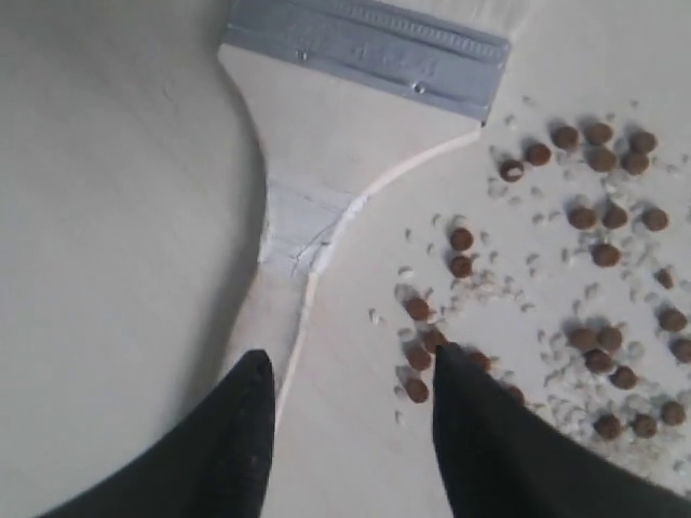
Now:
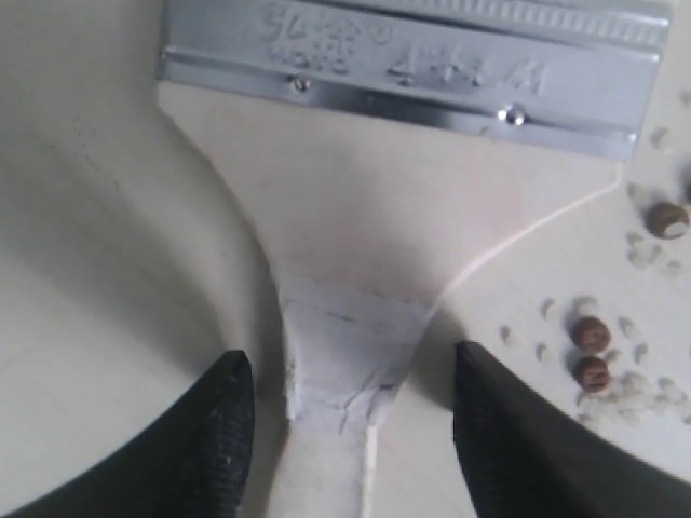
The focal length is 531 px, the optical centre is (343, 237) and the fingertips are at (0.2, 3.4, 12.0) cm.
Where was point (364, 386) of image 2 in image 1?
[311, 243]
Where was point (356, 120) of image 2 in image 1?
[331, 78]
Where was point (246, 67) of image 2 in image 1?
[273, 40]
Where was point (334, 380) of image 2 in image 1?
[293, 237]
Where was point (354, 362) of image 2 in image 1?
[307, 226]
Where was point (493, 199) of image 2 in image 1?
[403, 133]
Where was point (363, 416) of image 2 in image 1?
[308, 264]
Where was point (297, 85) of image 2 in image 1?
[299, 54]
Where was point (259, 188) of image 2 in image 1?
[267, 111]
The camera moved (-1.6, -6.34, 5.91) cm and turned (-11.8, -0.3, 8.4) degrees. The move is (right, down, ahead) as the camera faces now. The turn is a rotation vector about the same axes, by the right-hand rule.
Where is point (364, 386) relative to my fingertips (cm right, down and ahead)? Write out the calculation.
In image 1: (311, 243)
Lens distortion: small
Without the rotation = (311, 243) rotated by (11.8, 0.3, -8.4) degrees = (306, 137)
Parallax in y = 137 - 386 = -249 px
Pixels from centre = 137 - 237 = -100 px
Depth = (focal length * move down - pixels from centre * move ahead) / parallax = (531 * (-6.34) - (-100) * 5.91) / (-249) = (-3366.54 - (-591)) / (-249) = -2775.54 / (-249) = 11.1 cm
Right of the camera = (x - centre x) * depth / focal length = (364 - 343) * 11.1 / 531 = 0.4 cm
Down from the camera = (y - centre y) * depth / focal length = (386 - 237) * 11.1 / 531 = 3.1 cm
From the fingertips = (right, down, depth) - fingertips = (0.4, 3.1, 11.1) - (0.2, 3.4, 12.0) = (0.2, -0.3, -0.9) cm
Between the fingers? yes
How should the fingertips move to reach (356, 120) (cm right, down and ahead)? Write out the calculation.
In image 1: (331, 78)
Lens distortion: small
Without the rotation = (331, 78) rotated by (11.8, 0.3, -8.4) degrees = (299, -47)
Parallax in y = -47 - 120 = -167 px
Pixels from centre = -47 - 237 = -284 px
Depth = (focal length * move down - pixels from centre * move ahead) / parallax = (531 * (-6.34) - (-284) * 5.91) / (-167) = (-3366.54 - (-1678.44)) / (-167) = -1688.1 / (-167) = 10.1 cm
Right of the camera = (x - centre x) * depth / focal length = (356 - 343) * 10.1 / 531 = 0.2 cm
Down from the camera = (y - centre y) * depth / focal length = (120 - 237) * 10.1 / 531 = -2.2 cm
From the fingertips = (right, down, depth) - fingertips = (0.2, -2.2, 10.1) - (0.2, 3.4, 12.0) = (0.0, -5.6, -1.9) cm
Between the fingers? no
